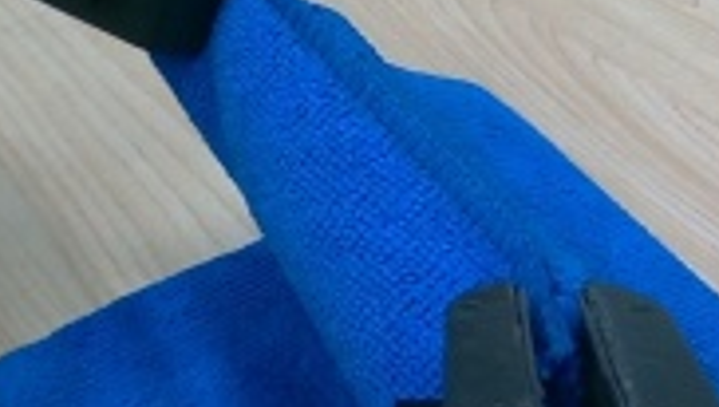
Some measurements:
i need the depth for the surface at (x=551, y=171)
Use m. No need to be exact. 0.24 metres
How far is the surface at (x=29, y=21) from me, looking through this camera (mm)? 359 millimetres
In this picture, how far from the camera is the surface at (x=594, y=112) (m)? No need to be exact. 0.27 metres
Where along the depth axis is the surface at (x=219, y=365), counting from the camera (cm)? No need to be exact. 21 centimetres
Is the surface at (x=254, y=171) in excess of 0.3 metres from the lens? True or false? false
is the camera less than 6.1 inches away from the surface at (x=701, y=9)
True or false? false
